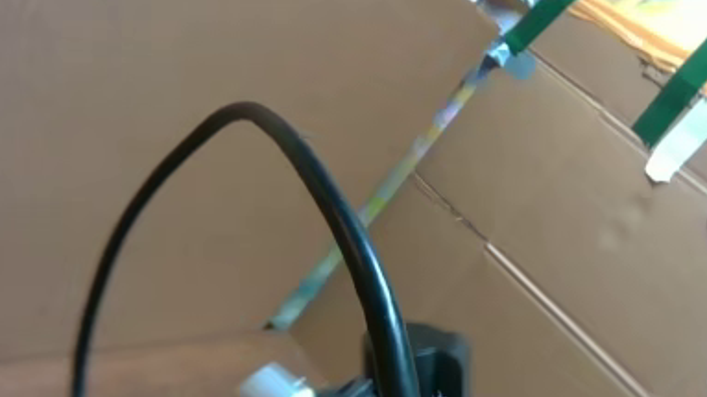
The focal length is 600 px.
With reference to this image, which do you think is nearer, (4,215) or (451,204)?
(4,215)

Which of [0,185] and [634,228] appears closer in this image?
[0,185]

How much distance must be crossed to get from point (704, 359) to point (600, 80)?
486mm

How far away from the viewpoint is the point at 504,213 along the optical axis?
41.83 inches

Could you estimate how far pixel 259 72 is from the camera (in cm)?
78.8

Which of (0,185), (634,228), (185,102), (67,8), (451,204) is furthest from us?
(451,204)

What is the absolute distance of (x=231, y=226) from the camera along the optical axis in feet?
3.15

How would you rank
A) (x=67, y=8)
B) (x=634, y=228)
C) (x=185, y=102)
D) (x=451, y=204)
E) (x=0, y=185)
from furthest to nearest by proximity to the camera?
(x=451, y=204), (x=634, y=228), (x=185, y=102), (x=0, y=185), (x=67, y=8)

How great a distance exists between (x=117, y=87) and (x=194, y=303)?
46.1 centimetres

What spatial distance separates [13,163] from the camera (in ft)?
2.17

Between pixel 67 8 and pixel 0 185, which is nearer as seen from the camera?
pixel 67 8

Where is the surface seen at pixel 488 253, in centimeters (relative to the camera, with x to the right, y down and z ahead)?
(24.6, 10.1, 106.9)

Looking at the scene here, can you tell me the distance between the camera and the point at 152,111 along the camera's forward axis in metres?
0.72

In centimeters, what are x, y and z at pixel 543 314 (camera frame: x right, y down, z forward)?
(33.0, 20.1, 100.1)

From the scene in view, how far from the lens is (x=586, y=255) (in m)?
0.97

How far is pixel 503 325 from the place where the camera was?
1.04 meters

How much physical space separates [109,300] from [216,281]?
0.18 metres

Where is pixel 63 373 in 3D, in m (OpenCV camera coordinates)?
(-0.404, 0.248, 0.873)

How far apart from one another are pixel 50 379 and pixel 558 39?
0.96 metres

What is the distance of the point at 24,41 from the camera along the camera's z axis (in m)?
0.59

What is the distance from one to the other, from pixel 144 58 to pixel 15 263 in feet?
0.96

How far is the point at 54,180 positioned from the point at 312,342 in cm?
69.2

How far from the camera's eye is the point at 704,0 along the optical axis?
3.027 feet
